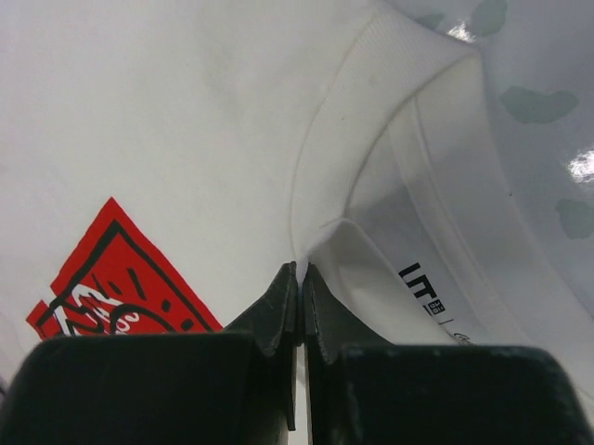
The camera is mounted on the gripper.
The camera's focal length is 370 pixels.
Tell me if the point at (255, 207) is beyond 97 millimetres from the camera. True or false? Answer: True.
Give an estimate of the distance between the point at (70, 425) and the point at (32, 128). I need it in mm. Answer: 240
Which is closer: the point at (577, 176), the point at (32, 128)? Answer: point at (577, 176)
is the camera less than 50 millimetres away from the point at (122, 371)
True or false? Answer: True.
